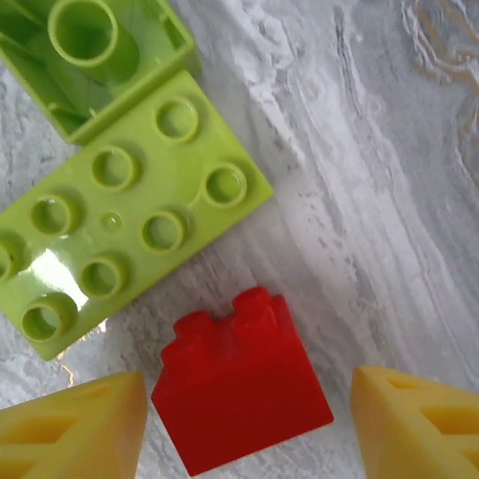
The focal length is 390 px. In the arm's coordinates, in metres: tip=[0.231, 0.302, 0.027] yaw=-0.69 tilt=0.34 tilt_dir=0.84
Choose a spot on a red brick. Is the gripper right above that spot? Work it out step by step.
Red brick: at (242, 394)
Spot straight below the gripper: (248, 387)
Offset right in the image ≈ -0.002 m
Offset up in the image ≈ 0.007 m
Image right, in the arm's axes = (cos(yaw), sin(yaw)) = (cos(-0.69), sin(-0.69)) = (0.771, -0.637)
Image up, in the arm's axes = (-sin(yaw), cos(yaw)) = (0.637, 0.771)
Move = offset right × image right + offset up × image up = -0.002 × (0.771, -0.637) + 0.007 × (0.637, 0.771) = (0.003, 0.007) m
New position = tip + move = (0.231, 0.302) + (0.003, 0.007) = (0.234, 0.309) m
Length of the move = √(0.003² + 0.007²) = 0.008 m
Lined up (within 0.02 m)? 0.008 < 0.02, so yes
